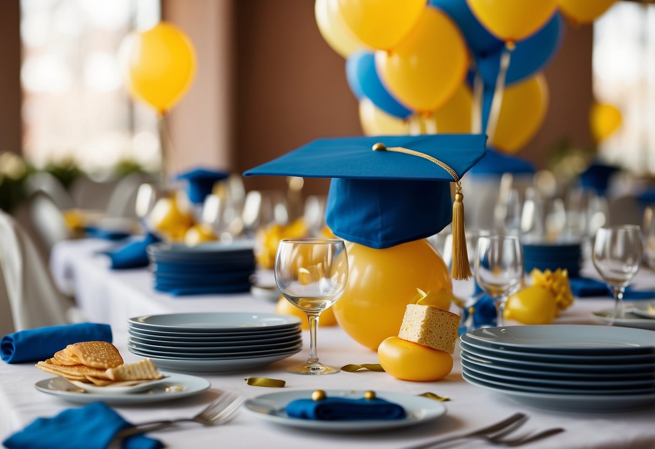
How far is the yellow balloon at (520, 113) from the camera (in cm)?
296.9
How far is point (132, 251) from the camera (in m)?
2.363
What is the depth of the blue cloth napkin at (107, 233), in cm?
316.2
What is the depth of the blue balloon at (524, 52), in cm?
272.1
